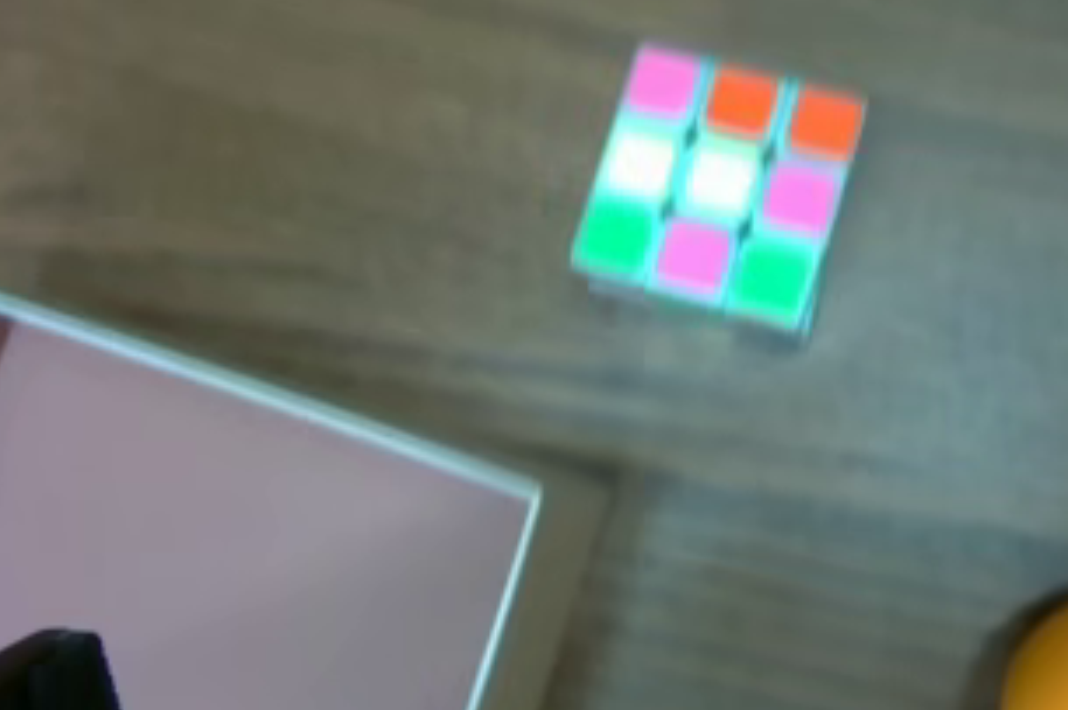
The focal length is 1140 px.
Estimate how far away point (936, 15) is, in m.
0.32
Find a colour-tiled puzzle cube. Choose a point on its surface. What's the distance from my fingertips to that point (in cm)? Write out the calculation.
Where the fingertips would meet: at (631, 699), depth ≈ 9.5 cm
Colour-tiled puzzle cube: at (719, 187), depth ≈ 26.0 cm
Ahead = object depth - fingertip depth = 26.0 - 9.5 = 16.5 cm
Right of the fingertips ≈ 2.0 cm
Down from the fingertips ≈ -5.7 cm
Total distance = √(ahead² + right² + down²) = √(16.5² + 2.0² + (-5.7)²) = 17.6 cm
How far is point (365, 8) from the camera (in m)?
0.34
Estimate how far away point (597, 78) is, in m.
0.33
